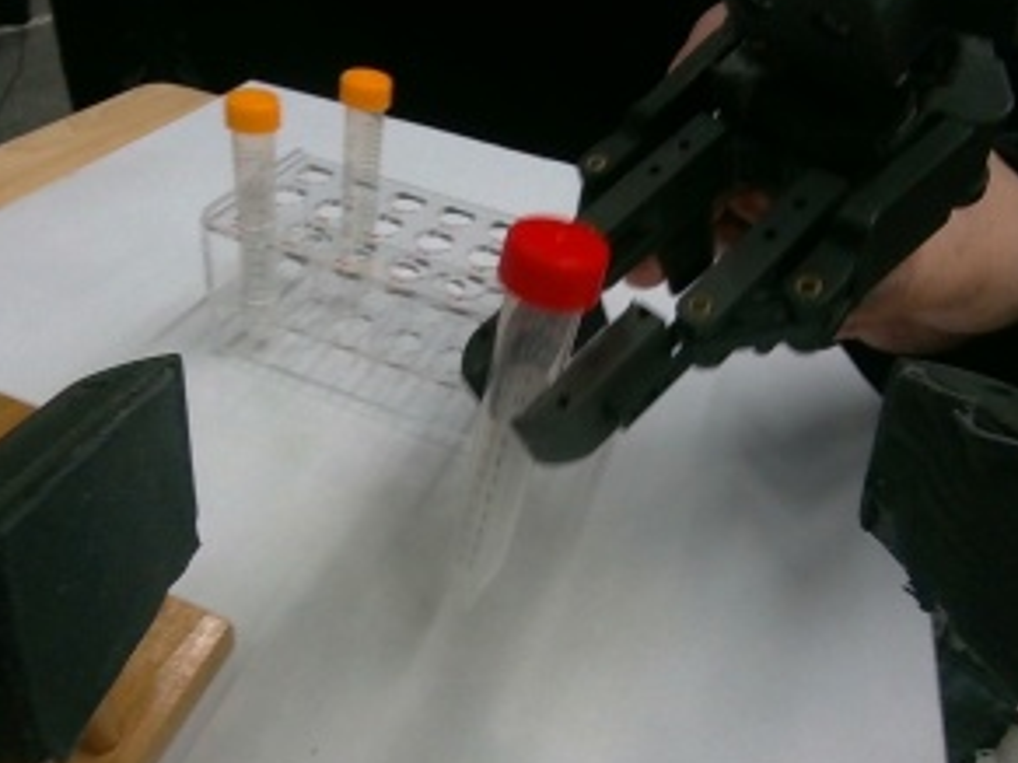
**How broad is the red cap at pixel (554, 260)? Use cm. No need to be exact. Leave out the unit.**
2

